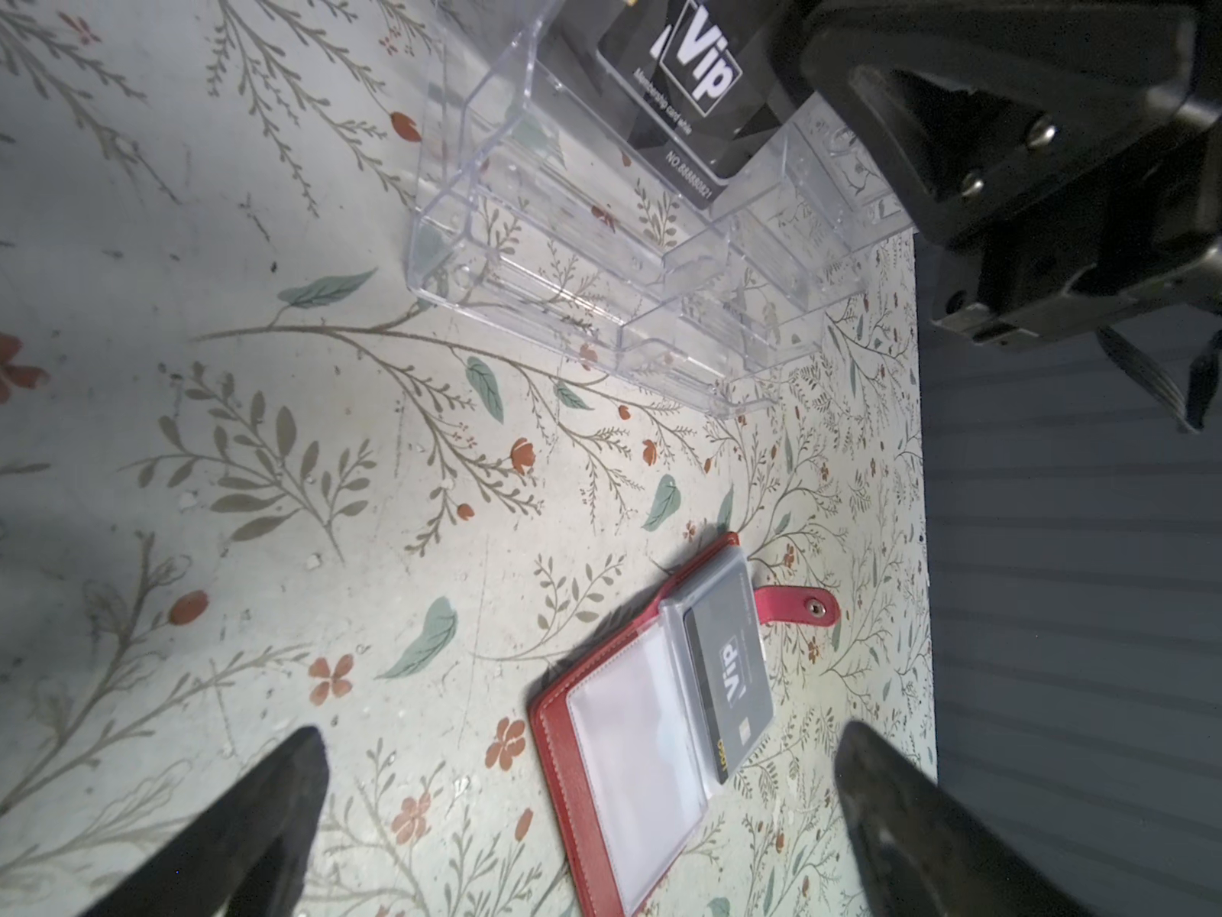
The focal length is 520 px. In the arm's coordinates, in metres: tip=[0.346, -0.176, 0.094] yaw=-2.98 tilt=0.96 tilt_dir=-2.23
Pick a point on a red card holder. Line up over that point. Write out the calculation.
Red card holder: pixel (783, 603)
Where the gripper would land: (386, 671)
Offset right in the picture ≈ 0.229 m
Offset up in the picture ≈ -0.003 m
Picture right, in the arm's axes = (cos(yaw), sin(yaw)) = (cos(-2.98), sin(-2.98)) = (-0.987, -0.161)
Picture up, in the arm's axes = (-sin(yaw), cos(yaw)) = (0.161, -0.987)
Move = offset right * picture right + offset up * picture up = 0.229 * (-0.987, -0.161) + (-0.003) * (0.161, -0.987) = (-0.227, -0.034) m
New position = tip + move = (0.346, -0.176) + (-0.227, -0.034) = (0.119, -0.210) m
Distance to move = sqrt((-0.227)^2 + (-0.034)^2) = 0.230 m
Already lined up (within 0.02 m)? 0.230 >= 0.02, so no
